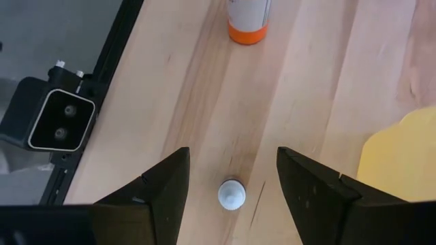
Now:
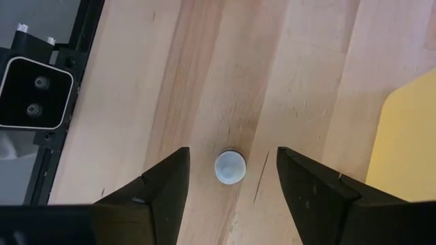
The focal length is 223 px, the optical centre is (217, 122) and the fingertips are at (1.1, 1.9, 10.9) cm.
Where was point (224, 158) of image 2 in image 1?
[227, 186]
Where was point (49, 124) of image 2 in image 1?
[70, 146]
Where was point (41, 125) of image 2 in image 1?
[64, 147]
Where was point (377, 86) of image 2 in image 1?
[359, 130]
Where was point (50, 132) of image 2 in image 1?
[68, 153]
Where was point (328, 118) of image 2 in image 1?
[317, 155]
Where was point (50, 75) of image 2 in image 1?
[77, 104]
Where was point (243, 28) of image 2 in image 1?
[247, 73]
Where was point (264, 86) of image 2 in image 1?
[263, 123]
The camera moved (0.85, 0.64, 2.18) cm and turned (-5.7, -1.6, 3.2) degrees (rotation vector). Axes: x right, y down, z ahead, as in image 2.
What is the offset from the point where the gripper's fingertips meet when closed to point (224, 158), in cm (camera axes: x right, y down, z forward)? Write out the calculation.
Match in image 1: (227, 186)
Lens distortion: small
Corrected for the turn = (227, 186) rotated by (5.7, 1.6, -3.2) degrees = (236, 162)
Parallax in x = 236 - 224 = 12 px
Pixels from centre = 236 - 217 = 19 px
Depth = (focal length * move right - pixels from centre * move ahead) / parallax = (223 * 0.85 - 19 * 2.18) / 12 = (189.55 - 41.42) / 12 = 148.13 / 12 = 12.3 cm
Right of the camera = (x - centre x) * depth / focal length = (224 - 217) * 12.3 / 223 = 0.4 cm
Down from the camera = (y - centre y) * depth / focal length = (158 - 122) * 12.3 / 223 = 2.0 cm
Offset = (right, down, depth) - fingertips = (0.4, 2.0, 12.3) - (1.1, 1.9, 10.9) = (-0.7, 0.1, 1.4) cm
Would the fingertips close on that exact spot? maybe
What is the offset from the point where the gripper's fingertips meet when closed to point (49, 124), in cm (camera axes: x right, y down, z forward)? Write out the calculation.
Match in image 1: (70, 146)
Lens distortion: small
Corrected for the turn = (70, 146) rotated by (5.7, 1.6, -3.2) degrees = (81, 131)
Parallax in x = 81 - 49 = 32 px
Pixels from centre = 81 - 217 = -136 px
Depth = (focal length * move right - pixels from centre * move ahead) / parallax = (223 * 0.85 - (-136) * 2.18) / 32 = (189.55 - (-296.48)) / 32 = 486.03 / 32 = 15.2 cm
Right of the camera ~ -11.6 cm
Down from the camera ~ 0.1 cm
Offset = (right, down, depth) - fingertips = (-11.6, 0.1, 15.2) - (1.1, 1.9, 10.9) = (-12.7, -1.8, 4.3) cm
Would the fingertips close on that exact spot? no
